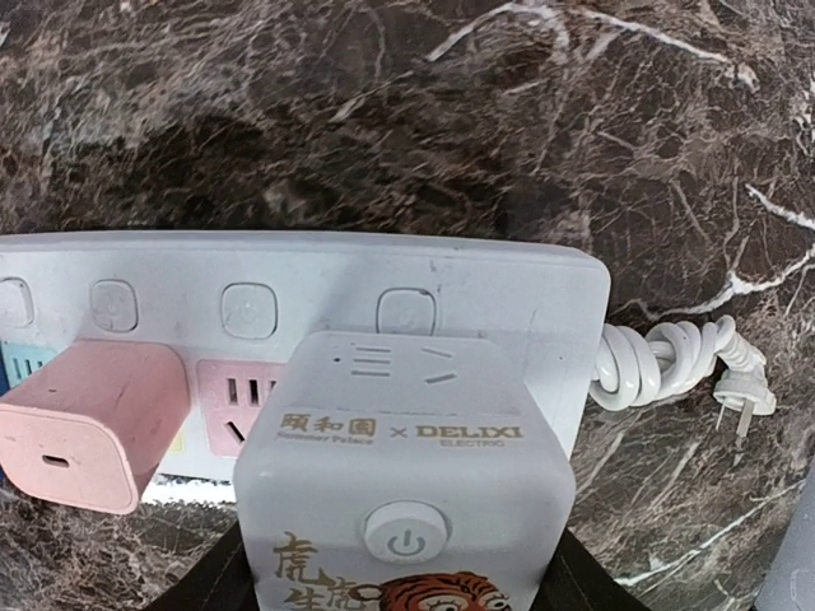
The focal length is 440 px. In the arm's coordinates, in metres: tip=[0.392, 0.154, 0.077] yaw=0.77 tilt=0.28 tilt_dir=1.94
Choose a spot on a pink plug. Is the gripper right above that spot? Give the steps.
Pink plug: at (89, 427)
Spot straight below the gripper: (397, 527)
Gap right in the image ≈ -0.068 m
Gap up in the image ≈ 0.029 m
Image right, in the arm's axes = (cos(yaw), sin(yaw)) = (cos(0.77), sin(0.77)) = (0.718, 0.696)
Image up, in the arm's axes = (-sin(yaw), cos(yaw)) = (-0.696, 0.718)
Move = gap right × image right + gap up × image up = -0.068 × (0.718, 0.696) + 0.029 × (-0.696, 0.718) = (-0.069, -0.027) m
Target = tip + move = (0.392, 0.154) + (-0.069, -0.027) = (0.323, 0.127) m
Length of the move = √((-0.069)² + (-0.027)²) = 0.074 m
Lined up (within 0.02 m)? 0.074 ≥ 0.02, so no
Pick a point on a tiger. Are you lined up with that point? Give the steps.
Tiger: at (465, 591)
Spot straight below the gripper: (397, 527)
Gap right in the image ≈ 0.010 m
Gap up in the image ≈ 0.003 m
Image right, in the arm's axes = (cos(yaw), sin(yaw)) = (cos(0.77), sin(0.77)) = (0.718, 0.696)
Image up, in the arm's axes = (-sin(yaw), cos(yaw)) = (-0.696, 0.718)
Move = gap right × image right + gap up × image up = 0.010 × (0.718, 0.696) + 0.003 × (-0.696, 0.718) = (0.005, 0.009) m
Target = tip + move = (0.392, 0.154) + (0.005, 0.009) = (0.397, 0.163) m
Length of the move = √(0.005² + 0.009²) = 0.010 m
Lined up (within 0.02 m)? 0.010 < 0.02, so yes
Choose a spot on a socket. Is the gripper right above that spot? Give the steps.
Socket: at (233, 387)
Spot straight below the gripper: (397, 527)
Gap right in the image ≈ -0.045 m
Gap up in the image ≈ 0.023 m
Image right, in the arm's axes = (cos(yaw), sin(yaw)) = (cos(0.77), sin(0.77)) = (0.718, 0.696)
Image up, in the arm's axes = (-sin(yaw), cos(yaw)) = (-0.696, 0.718)
Move = gap right × image right + gap up × image up = -0.045 × (0.718, 0.696) + 0.023 × (-0.696, 0.718) = (-0.048, -0.015) m
Target = tip + move = (0.392, 0.154) + (-0.048, -0.015) = (0.344, 0.139) m
Length of the move = √((-0.048)² + (-0.015)²) = 0.050 m
Lined up (within 0.02 m)? 0.050 ≥ 0.02, so no
